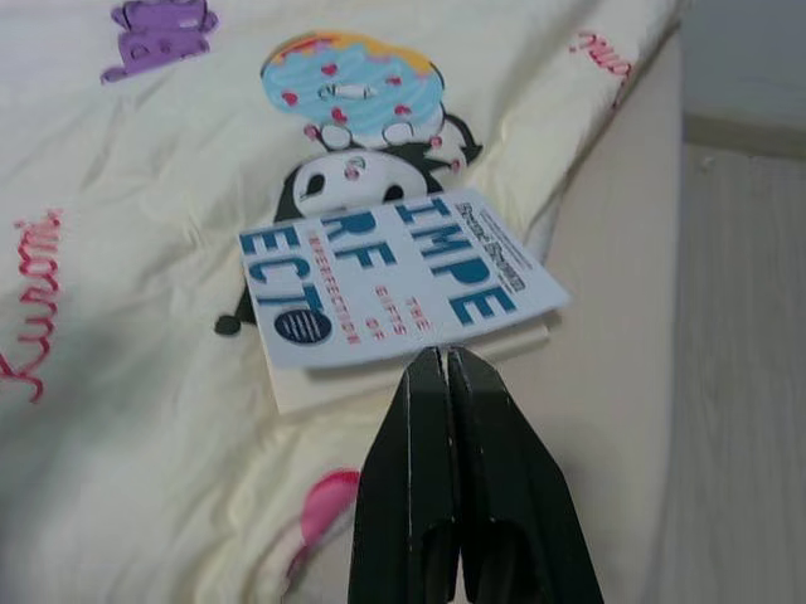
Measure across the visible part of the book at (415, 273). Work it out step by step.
Actual span ~ 19.4 cm
Edges: (253, 309), (526, 249)
Span in pixels = sqrt((526 - 253)**2 + (309 - 249)**2) = 280 px
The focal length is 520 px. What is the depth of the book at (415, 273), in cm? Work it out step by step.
Depth = focal length * actual span / span in pixels = 520 * 19.4 / 280 = 36.0 cm
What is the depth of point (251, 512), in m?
0.294
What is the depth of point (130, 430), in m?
0.300
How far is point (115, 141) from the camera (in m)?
0.394
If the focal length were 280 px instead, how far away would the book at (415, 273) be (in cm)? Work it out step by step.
Depth = focal length * actual span / span in pixels = 280 * 19.4 / 280 = 19.4 cm
